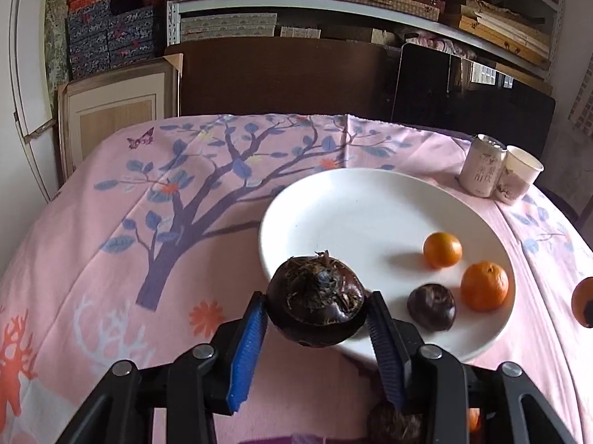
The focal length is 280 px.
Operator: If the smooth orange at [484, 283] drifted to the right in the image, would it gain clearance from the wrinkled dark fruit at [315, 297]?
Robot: Yes
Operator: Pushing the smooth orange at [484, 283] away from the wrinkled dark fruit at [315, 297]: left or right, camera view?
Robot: Right
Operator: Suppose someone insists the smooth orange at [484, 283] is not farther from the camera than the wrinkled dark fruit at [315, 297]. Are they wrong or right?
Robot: Wrong
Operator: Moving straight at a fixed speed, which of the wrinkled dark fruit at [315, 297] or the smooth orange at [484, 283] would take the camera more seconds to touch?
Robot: The smooth orange
